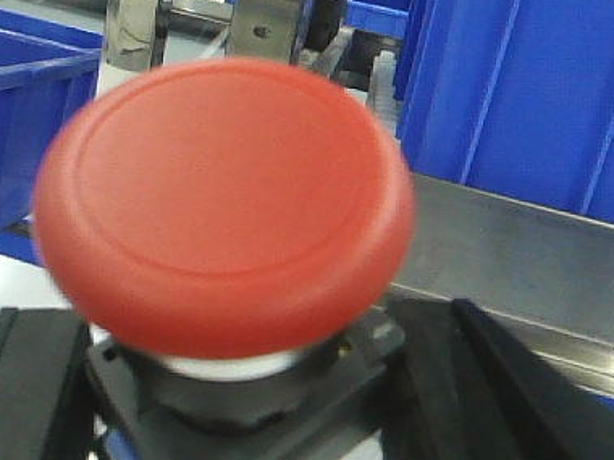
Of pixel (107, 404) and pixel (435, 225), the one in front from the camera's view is pixel (107, 404).
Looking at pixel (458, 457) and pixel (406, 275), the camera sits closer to pixel (458, 457).
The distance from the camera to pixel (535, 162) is 0.46 metres.
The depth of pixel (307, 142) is 0.09 metres.
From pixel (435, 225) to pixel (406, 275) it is 0.04 metres.
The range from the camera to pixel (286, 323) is 0.08 metres.
